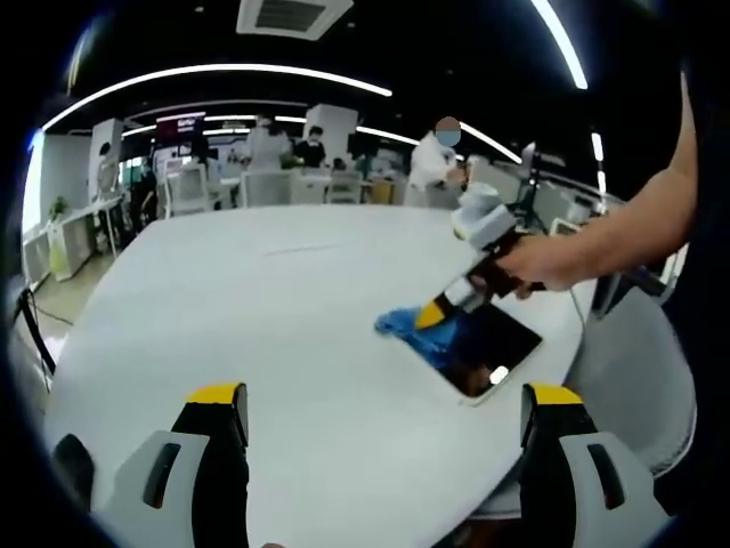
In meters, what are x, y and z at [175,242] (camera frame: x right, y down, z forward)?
(-0.615, -0.106, 0.546)

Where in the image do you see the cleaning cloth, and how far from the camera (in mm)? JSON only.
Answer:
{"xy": [413, 328], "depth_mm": 315}

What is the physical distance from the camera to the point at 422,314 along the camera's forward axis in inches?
12.12

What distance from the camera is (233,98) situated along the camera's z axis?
3340mm

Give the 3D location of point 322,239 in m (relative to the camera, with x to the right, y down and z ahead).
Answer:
(-0.159, -0.112, 0.696)

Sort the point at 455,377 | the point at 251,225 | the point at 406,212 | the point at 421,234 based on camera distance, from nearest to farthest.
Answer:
the point at 455,377 < the point at 251,225 < the point at 421,234 < the point at 406,212

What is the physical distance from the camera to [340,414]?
0.210m

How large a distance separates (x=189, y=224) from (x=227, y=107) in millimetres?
4977

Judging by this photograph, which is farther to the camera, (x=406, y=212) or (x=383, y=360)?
(x=406, y=212)

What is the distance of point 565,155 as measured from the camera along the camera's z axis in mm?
3573

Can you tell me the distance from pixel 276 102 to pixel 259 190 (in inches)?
147.50

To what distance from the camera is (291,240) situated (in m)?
0.657

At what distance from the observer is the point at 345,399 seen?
9.02 inches

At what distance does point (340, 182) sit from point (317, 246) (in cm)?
307.6

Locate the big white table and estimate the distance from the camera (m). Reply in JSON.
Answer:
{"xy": [262, 331], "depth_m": 0.302}

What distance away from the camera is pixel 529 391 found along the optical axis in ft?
0.288

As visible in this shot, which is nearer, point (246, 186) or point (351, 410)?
point (351, 410)

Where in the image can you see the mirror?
(479, 351)

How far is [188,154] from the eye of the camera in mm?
1859

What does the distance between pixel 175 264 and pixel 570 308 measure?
39.99 inches
